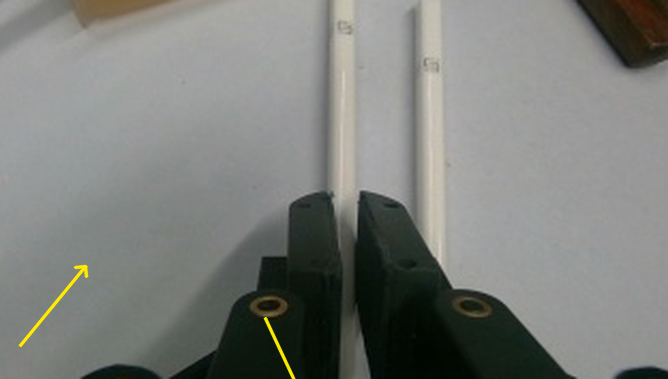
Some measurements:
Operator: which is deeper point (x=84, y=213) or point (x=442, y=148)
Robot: point (x=442, y=148)
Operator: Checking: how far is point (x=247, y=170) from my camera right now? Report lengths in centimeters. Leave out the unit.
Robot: 12.4
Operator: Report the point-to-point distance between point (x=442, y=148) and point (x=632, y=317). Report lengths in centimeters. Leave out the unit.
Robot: 6.6
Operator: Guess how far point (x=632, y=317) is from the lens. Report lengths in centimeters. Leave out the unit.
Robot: 12.4
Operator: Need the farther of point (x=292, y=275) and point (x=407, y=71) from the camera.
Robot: point (x=407, y=71)
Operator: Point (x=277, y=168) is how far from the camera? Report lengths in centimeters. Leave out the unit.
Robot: 12.6
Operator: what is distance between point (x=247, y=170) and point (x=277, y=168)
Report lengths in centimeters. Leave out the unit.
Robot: 0.8
